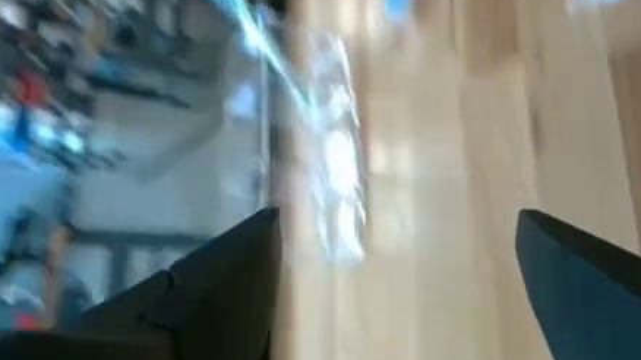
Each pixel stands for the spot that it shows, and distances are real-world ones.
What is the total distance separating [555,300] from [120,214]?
3.30 meters

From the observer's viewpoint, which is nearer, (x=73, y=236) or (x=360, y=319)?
(x=360, y=319)

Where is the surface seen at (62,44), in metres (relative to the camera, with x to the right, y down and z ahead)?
(-1.656, -0.876, 3.153)

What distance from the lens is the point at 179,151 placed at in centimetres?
328.5

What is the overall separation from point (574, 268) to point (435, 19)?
0.886 feet

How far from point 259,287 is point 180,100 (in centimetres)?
341.0

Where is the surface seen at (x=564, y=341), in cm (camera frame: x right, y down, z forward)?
(4.5, 3.0, 8.5)

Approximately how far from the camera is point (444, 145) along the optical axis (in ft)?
0.96

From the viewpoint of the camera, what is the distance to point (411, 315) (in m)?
0.30

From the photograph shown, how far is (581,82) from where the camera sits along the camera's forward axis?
0.21 metres

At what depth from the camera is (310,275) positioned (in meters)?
0.41

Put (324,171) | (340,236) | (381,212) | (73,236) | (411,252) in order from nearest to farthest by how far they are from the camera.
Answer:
(411,252)
(381,212)
(340,236)
(324,171)
(73,236)

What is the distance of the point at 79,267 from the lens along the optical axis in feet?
9.83

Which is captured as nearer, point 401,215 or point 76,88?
point 401,215

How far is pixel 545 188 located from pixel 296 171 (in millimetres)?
272

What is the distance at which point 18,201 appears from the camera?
10.005 feet

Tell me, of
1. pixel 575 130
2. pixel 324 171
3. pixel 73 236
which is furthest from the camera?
pixel 73 236

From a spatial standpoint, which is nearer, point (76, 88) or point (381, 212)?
point (381, 212)

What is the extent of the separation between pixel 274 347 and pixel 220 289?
40.7 centimetres

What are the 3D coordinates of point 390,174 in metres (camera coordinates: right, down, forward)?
(0.050, -0.004, 0.337)

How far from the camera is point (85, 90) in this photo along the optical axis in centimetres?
314.1

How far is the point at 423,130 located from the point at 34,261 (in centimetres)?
326.8

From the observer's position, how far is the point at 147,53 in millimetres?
3247
